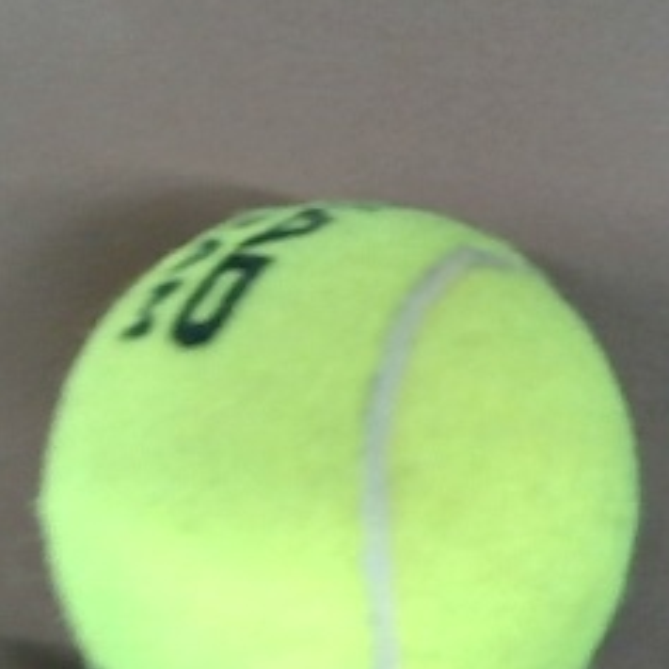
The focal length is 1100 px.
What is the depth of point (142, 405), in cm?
11.6
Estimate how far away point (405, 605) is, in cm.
10.9
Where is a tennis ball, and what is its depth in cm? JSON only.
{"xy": [340, 501], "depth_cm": 10.8}
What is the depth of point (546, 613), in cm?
11.6
